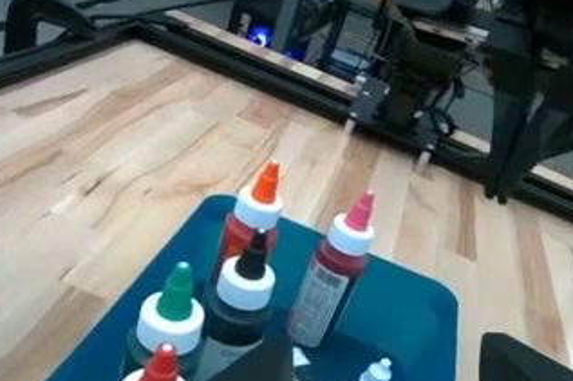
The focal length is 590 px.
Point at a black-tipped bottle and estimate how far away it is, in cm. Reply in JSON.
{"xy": [235, 300], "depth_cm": 29.3}
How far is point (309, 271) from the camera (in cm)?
38.8
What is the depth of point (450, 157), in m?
0.782
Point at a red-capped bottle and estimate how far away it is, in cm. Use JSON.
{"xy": [340, 259], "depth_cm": 37.0}
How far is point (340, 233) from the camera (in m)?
0.365
